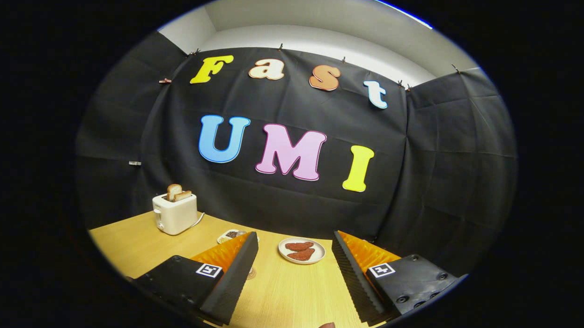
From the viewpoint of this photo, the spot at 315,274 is 15.3 in away.
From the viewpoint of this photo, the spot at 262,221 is 31.7 in away.
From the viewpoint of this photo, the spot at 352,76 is 33.1 in away.
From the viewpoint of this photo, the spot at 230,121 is 32.0 in away.
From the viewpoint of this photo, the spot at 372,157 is 32.3 in away.
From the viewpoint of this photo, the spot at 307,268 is 16.6 in away.
